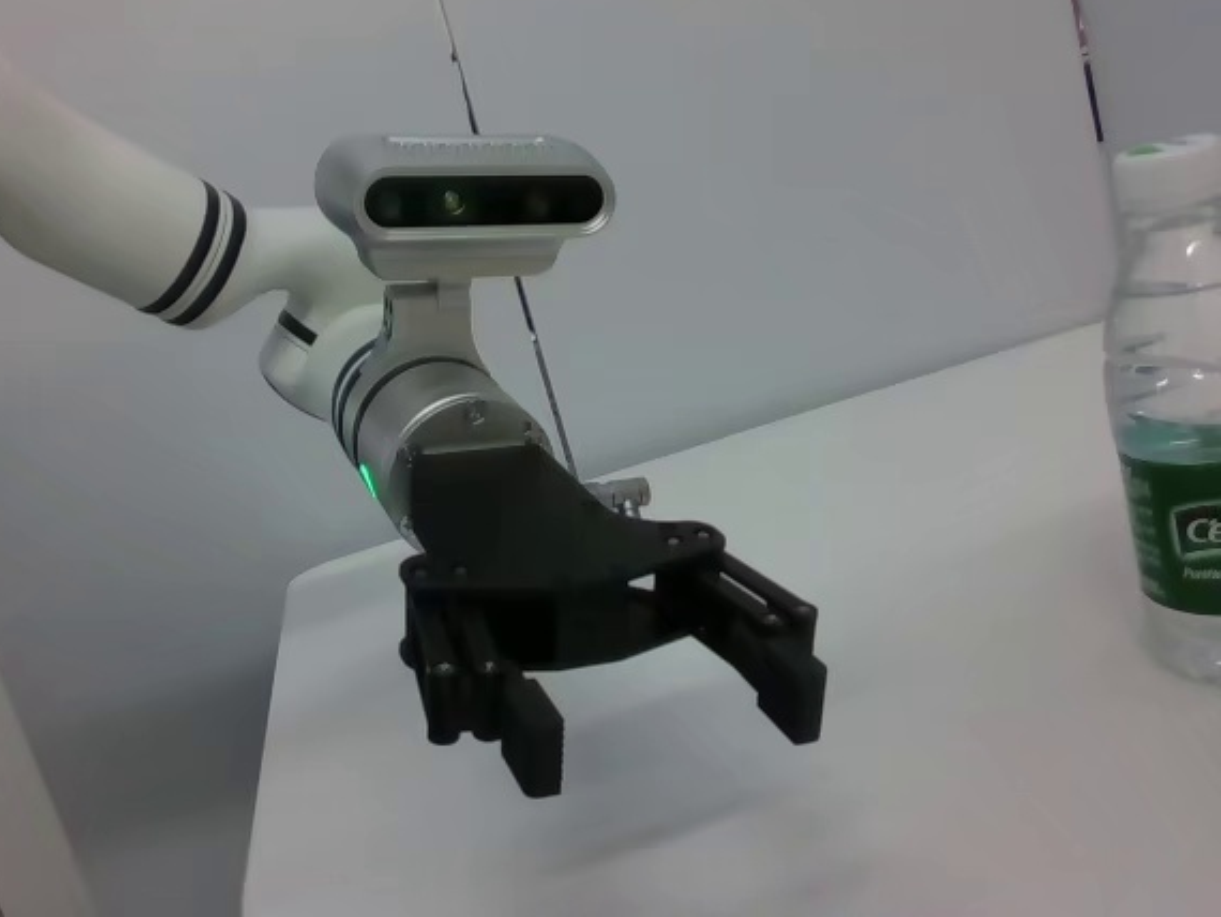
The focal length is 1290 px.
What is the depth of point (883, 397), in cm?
87.4
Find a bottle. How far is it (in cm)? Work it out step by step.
Location: (1166, 301)
Opposite edges: (1163, 142), (1163, 660)
Apparent span = 660 - 142 = 518 px
True span: about 17.9 cm
Depth = focal length * true span / apparent span = 1290 * 17.9 / 518 = 44.6 cm
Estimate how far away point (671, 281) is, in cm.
86.3
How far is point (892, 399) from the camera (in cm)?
86.2
